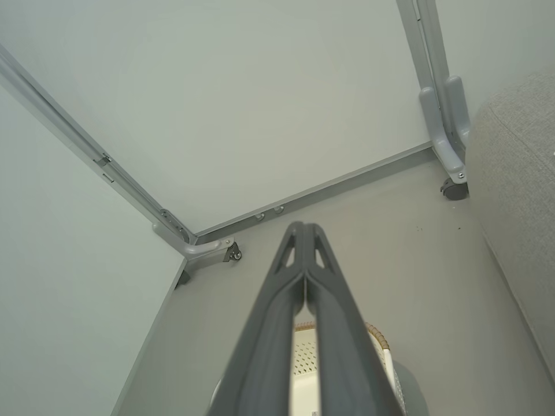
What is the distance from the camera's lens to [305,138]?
2.780ft

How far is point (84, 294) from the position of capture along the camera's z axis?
2.413ft

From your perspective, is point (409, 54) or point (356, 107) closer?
point (409, 54)

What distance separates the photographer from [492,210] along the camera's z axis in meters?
0.370

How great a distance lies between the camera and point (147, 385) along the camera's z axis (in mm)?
832

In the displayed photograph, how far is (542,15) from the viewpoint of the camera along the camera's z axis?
568 mm

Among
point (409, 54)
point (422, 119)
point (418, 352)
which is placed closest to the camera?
point (418, 352)

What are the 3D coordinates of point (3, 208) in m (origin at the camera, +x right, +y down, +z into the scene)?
(-0.617, 0.002, 0.648)

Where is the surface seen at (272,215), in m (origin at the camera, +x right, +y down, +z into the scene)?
(-0.020, 0.031, 1.112)

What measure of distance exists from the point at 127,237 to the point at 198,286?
30.0 centimetres

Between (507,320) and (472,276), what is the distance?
103 millimetres

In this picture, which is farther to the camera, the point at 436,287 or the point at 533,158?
the point at 436,287

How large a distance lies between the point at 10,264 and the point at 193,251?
1.628 ft

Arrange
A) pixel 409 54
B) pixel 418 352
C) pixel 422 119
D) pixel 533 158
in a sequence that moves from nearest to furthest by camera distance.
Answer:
pixel 533 158
pixel 418 352
pixel 409 54
pixel 422 119

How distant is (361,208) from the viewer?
0.868 metres

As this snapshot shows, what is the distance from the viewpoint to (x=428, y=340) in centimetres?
51.1

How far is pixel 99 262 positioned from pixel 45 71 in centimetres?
55.9

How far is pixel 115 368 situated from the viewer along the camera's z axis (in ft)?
2.423

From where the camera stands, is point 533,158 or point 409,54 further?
point 409,54

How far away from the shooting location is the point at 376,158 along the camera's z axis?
857 mm

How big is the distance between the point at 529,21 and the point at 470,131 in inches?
16.55

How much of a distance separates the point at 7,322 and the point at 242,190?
668 mm

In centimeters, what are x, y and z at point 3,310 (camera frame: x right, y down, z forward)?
(-56.6, 21.2, 59.2)
